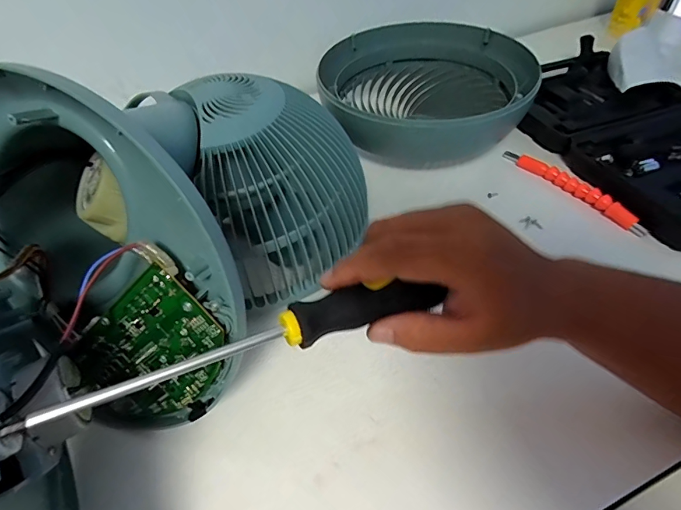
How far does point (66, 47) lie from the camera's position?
85.1 centimetres

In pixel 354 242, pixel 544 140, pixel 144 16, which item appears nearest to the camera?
pixel 354 242

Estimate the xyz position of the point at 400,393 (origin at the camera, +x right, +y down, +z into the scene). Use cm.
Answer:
(4.5, 10.4, 32.0)

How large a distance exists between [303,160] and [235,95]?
3.21 inches

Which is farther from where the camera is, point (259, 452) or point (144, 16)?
point (144, 16)

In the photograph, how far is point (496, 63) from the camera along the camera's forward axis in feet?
1.833

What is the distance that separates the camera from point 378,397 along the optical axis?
1.051ft

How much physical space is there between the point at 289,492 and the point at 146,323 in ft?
0.483

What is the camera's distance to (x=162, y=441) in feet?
1.020

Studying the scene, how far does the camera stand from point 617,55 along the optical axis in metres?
0.633

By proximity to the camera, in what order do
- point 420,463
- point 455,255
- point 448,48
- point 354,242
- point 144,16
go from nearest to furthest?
1. point 455,255
2. point 420,463
3. point 354,242
4. point 448,48
5. point 144,16

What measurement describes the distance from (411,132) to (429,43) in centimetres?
23.3

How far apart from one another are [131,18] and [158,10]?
0.059 meters

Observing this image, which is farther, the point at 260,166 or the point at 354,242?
the point at 354,242

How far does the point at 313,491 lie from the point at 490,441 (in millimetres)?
127

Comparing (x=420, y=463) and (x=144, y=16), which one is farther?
(x=144, y=16)

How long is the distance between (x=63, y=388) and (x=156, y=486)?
0.370 ft

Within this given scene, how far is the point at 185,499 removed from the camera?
0.287 metres

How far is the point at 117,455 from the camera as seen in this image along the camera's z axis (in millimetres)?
303

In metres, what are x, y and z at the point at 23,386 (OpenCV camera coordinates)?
(-0.171, 0.071, 0.224)

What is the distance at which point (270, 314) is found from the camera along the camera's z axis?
0.367m

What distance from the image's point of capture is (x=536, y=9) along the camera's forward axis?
0.998 metres

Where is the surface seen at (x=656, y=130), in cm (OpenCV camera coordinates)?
(37.7, -14.8, 52.0)
